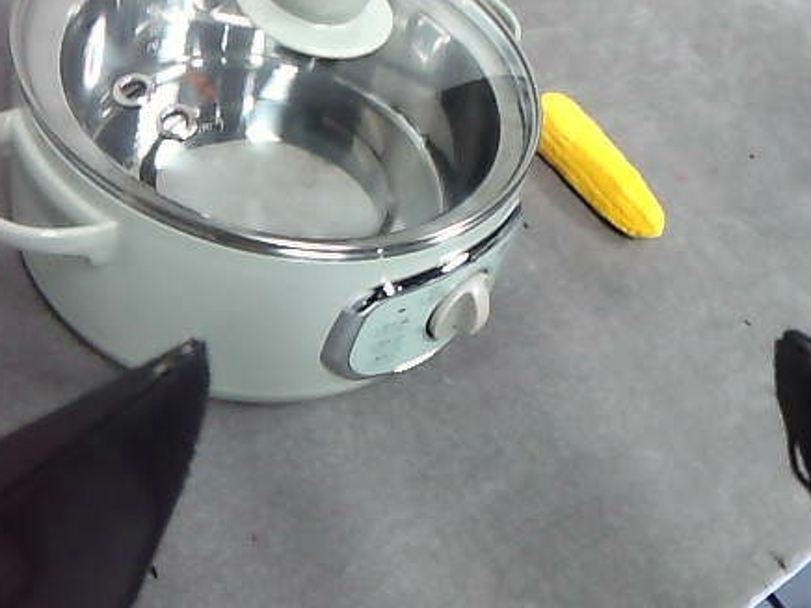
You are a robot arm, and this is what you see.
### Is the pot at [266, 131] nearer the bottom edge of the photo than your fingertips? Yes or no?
No.

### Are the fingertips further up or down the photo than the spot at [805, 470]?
Up.

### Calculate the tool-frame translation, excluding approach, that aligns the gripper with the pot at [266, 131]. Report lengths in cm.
13.8 centimeters to the left, then 7.3 centimeters down.

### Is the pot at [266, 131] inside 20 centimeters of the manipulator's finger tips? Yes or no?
No.

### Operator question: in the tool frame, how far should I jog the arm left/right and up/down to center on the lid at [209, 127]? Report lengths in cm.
16.6 centimeters to the left, then 6.6 centimeters down.

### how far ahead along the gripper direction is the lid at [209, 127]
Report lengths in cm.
Approx. 36.2 centimeters.

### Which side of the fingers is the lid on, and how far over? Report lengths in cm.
16.6 centimeters to the left.

